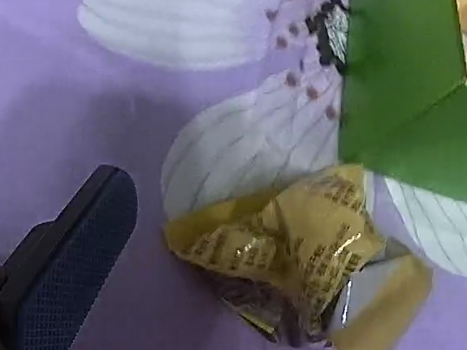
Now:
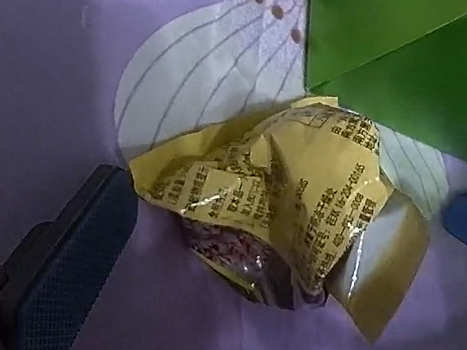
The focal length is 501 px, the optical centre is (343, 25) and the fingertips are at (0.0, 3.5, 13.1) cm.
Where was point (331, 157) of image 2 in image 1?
[322, 219]
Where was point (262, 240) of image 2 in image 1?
[277, 290]
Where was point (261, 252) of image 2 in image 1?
[277, 300]
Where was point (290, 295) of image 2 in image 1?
[298, 335]
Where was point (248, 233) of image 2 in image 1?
[266, 284]
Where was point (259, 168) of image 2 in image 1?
[271, 229]
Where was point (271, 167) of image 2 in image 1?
[279, 229]
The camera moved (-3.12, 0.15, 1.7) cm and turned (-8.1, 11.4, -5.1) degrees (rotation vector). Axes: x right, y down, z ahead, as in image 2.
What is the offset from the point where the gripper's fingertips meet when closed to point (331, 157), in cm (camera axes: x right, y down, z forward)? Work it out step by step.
In image 1: (322, 219)
Lens distortion: noticeable, but triangulation still works here
Corrected for the turn = (322, 219) rotated by (8.1, -11.4, 5.1) degrees = (209, 139)
Disparity in x = 209 − 331 = -122 px
Pixels from centre = 209 − 343 = -134 px
Depth = (focal length × move right − pixels from centre × move ahead) / disparity = (501 × (-3.12) − (-134) × 1.7) / (-122) = (-1563.12 − (-227.8)) / (-122) = -1335.32 / (-122) = 10.9 cm
Right of the camera = (x − centre x) × depth / focal length = (331 − 343) × 10.9 / 501 = -0.3 cm
Down from the camera = (y − centre y) × depth / focal length = (157 − 25) × 10.9 / 501 = 2.9 cm
From the fingertips = (right, down, depth) − fingertips = (-0.3, 2.9, 10.9) − (0.0, 3.5, 13.1) = (-0.3, -0.6, -2.2) cm
Is that point where the fingertips would close? maybe
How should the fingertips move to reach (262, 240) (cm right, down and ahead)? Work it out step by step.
In image 1: (277, 290)
Lens distortion: noticeable, but triangulation still works here
Corrected for the turn = (277, 290) rotated by (8.1, -11.4, 5.1) degrees = (158, 205)
Disparity in x = 158 − 262 = -104 px
Pixels from centre = 158 − 343 = -185 px
Depth = (focal length × move right − pixels from centre × move ahead) / disparity = (501 × (-3.12) − (-185) × 1.7) / (-104) = (-1563.12 − (-314.5)) / (-104) = -1248.62 / (-104) = 12.0 cm
Right of the camera ≈ -2.1 cm
Down from the camera ≈ 5.6 cm
From the fingertips = (right, down, depth) − fingertips = (-2.1, 5.6, 12.0) − (0.0, 3.5, 13.1) = (-2.1, 2.1, -1.1) cm
Is that point where the fingertips would close? maybe
